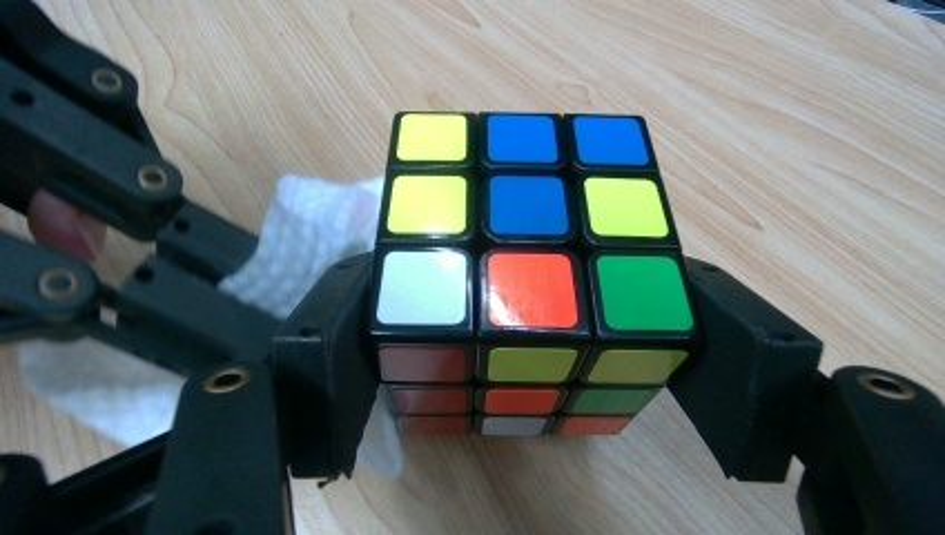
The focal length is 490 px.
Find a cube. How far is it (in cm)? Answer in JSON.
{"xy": [524, 210], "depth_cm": 8.2}
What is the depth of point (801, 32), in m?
0.25
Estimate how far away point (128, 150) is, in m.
0.09
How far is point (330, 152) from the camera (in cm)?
21.1
